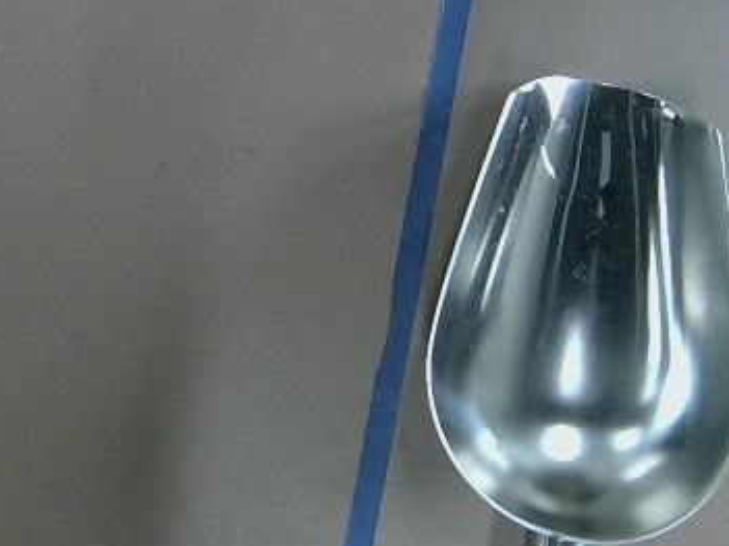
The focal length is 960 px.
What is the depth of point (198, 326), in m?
0.34
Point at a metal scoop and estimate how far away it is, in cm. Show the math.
Position in the image: (586, 378)
Endpoints: (560, 78), (600, 542)
Apparent size = sqrt((600 - 560)^2 + (542 - 78)^2) = 466 px
Physical size: about 14.8 cm
Depth = focal length * physical size / apparent size = 960 * 14.8 / 466 = 30.5 cm
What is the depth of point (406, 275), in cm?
33.6
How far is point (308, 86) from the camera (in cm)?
33.8
